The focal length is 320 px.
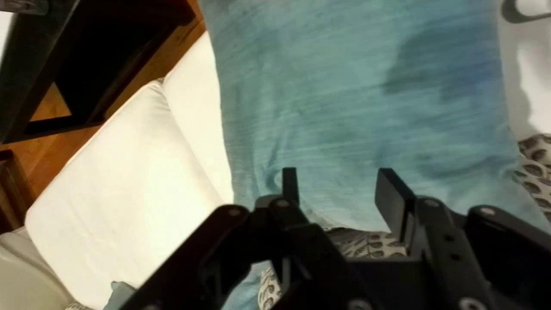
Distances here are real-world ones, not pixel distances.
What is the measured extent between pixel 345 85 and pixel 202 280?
0.249 metres

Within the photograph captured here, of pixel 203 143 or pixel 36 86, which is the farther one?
pixel 36 86

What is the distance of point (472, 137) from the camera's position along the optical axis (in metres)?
0.277

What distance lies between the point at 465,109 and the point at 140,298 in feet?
0.945

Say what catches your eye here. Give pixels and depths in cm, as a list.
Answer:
- blue towel (344, 107): 30.2 cm

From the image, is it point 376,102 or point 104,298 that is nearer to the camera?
point 376,102

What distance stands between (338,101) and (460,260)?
232 millimetres

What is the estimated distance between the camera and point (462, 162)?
281 mm

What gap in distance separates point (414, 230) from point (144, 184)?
70.2cm

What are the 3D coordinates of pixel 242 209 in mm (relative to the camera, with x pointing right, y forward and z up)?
(-13, 121, -21)

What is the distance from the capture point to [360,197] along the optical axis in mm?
330

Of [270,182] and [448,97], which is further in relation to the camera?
[270,182]

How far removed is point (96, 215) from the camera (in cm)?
84.0

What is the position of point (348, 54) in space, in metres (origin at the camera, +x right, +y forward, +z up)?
(0.065, 0.294, 0.094)

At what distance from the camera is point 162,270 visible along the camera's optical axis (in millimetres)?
89

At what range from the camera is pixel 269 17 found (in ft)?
1.083

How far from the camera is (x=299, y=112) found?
0.321 meters

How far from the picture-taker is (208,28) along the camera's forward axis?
0.416 metres
